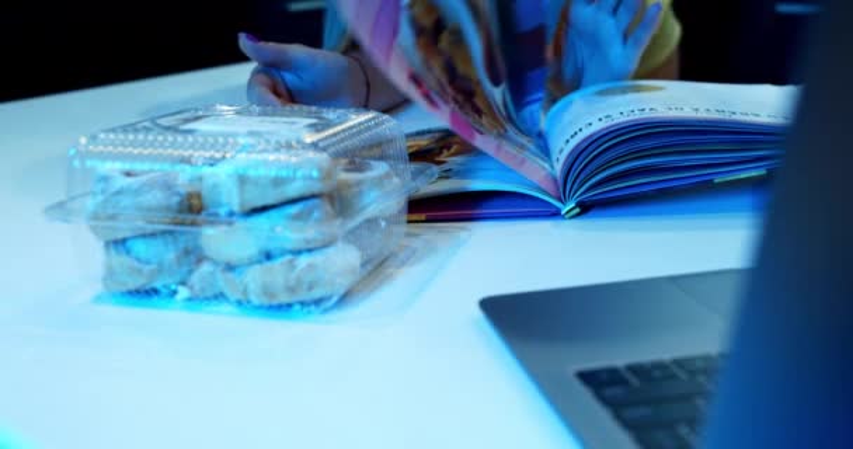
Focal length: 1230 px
Input: depth of the plastic container
Give it in m. Roughly is fine.
Output: The distance between the lens and the plastic container is 0.62 meters.
Input: Out of the clear plastic lid and the book page near (661,107), which one is the farther away?
Output: Of the two, the clear plastic lid and the book page near (661,107), the farther is the book page.
Input: Measure longest side of the clear plastic lid. Give it in m. Roughly is fine.
Output: The longest measurement of the clear plastic lid is around 0.19 meters.
Input: How much does the plastic container measure along its longest side in m? Roughly is fine.
Output: The length of the plastic container is about 0.20 meters.
